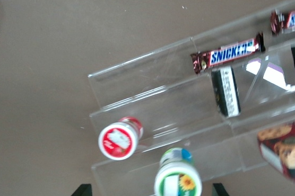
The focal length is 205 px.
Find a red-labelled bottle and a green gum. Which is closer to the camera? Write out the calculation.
Red-labelled bottle: at (119, 140), depth ≈ 29.7 cm
Green gum: at (177, 185), depth ≈ 23.8 cm
Compare the depths: 23.8 < 29.7
Answer: green gum
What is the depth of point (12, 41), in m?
0.45
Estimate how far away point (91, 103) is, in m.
0.46
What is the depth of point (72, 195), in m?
0.12
